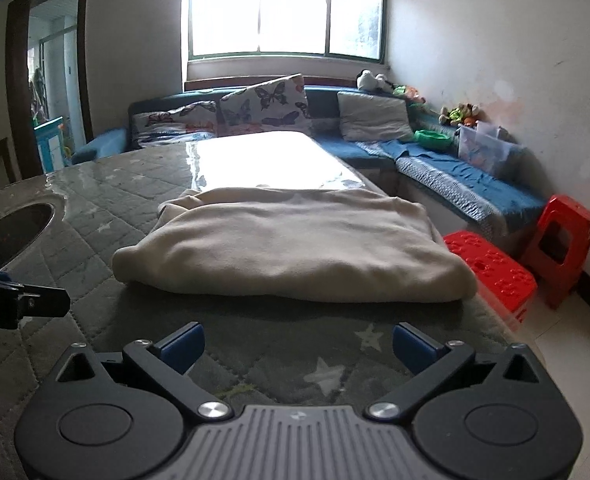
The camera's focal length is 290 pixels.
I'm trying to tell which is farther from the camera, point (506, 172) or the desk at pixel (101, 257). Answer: Point (506, 172)
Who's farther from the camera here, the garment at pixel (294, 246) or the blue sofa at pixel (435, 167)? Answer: The blue sofa
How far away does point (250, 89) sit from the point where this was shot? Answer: Approx. 71.6 in
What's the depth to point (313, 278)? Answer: Approx. 8.0 in
